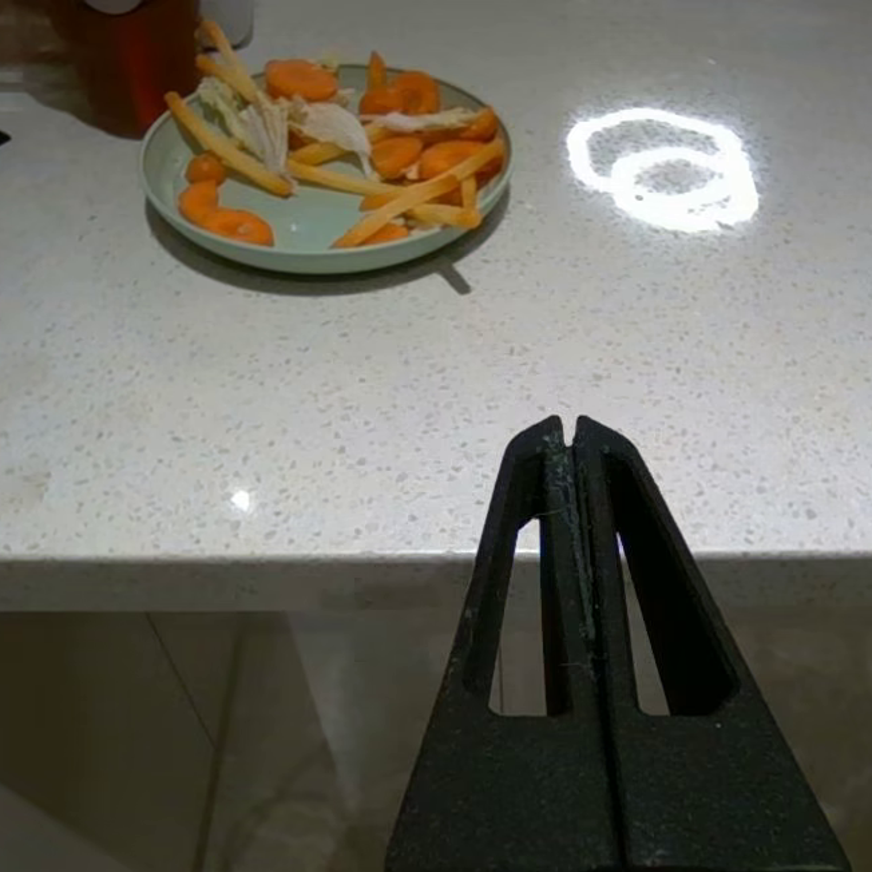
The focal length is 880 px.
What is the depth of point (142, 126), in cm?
49.7
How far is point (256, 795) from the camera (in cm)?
112.6
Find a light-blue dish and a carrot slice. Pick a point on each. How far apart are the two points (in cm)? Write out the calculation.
Light-blue dish: at (312, 215), depth ≈ 45.0 cm
Carrot slice: at (300, 78), depth ≈ 48.2 cm
Offset in the image plane ≈ 8.8 cm
Depth offset = 48.2 - 45.0 = 3.2 cm
Straight-line distance = sqrt(offset in the image plane^2 + depth offset^2) = sqrt(8.8^2 + 3.2^2) = 9.4 cm
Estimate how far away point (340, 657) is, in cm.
125.6
